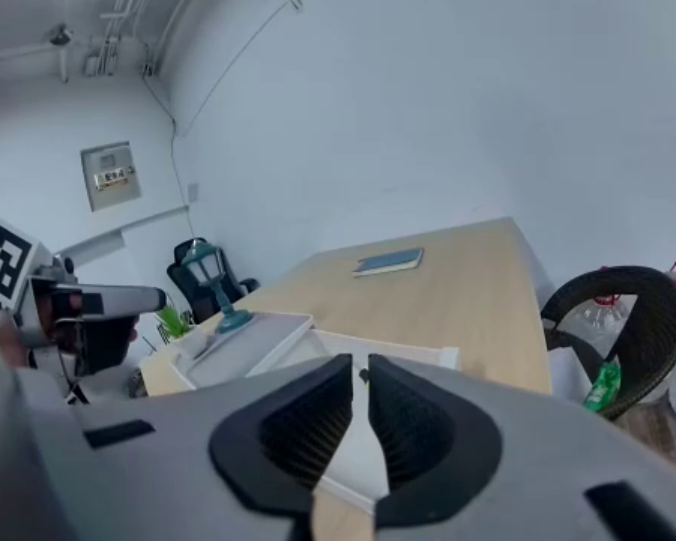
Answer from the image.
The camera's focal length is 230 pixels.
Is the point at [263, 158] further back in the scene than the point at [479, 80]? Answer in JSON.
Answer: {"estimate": true}
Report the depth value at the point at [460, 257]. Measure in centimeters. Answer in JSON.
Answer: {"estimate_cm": 55.9}
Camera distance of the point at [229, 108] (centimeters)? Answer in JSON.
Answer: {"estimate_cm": 126.9}
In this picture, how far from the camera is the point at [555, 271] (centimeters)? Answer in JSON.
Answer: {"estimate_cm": 64.3}
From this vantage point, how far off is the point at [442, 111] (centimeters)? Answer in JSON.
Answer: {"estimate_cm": 65.1}
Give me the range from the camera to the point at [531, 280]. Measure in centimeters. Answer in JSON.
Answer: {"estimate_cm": 34.6}
